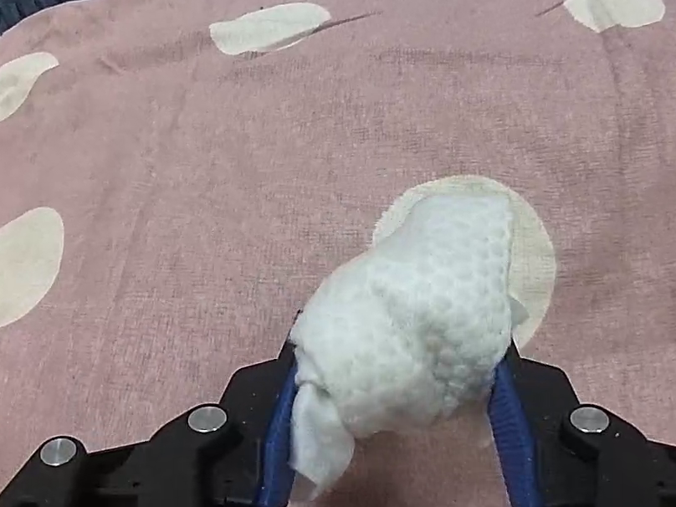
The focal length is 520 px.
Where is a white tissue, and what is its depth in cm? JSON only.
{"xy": [406, 332], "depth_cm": 9.8}
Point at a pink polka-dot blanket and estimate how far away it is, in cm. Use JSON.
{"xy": [43, 230], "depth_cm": 19.2}
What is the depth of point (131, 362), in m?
0.147
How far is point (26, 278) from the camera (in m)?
0.174
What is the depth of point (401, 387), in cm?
9.4
